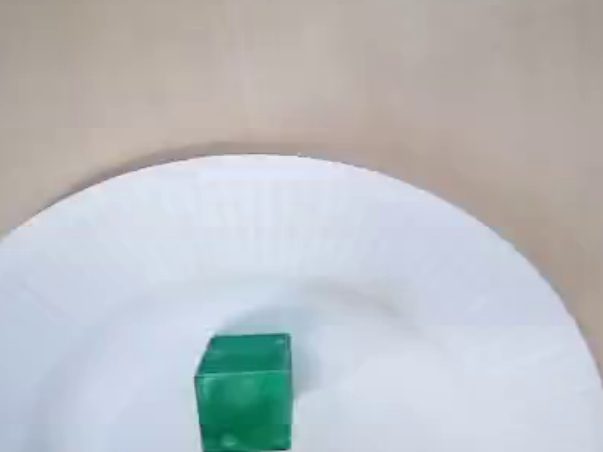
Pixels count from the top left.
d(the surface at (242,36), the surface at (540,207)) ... 3.1 in
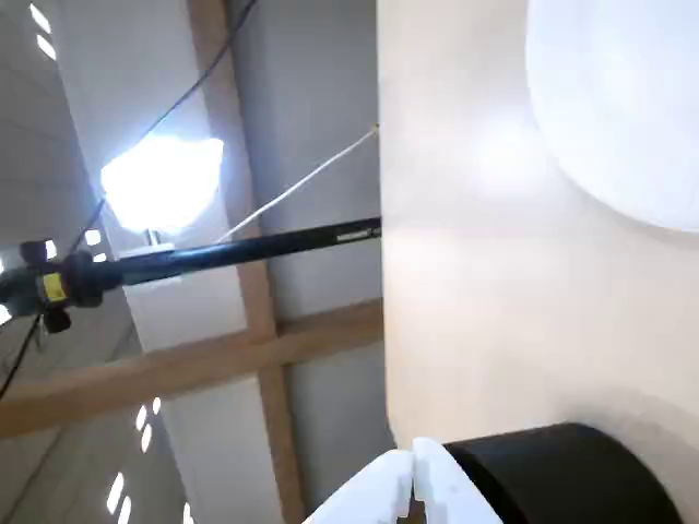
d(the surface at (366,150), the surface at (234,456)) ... 30.4 in
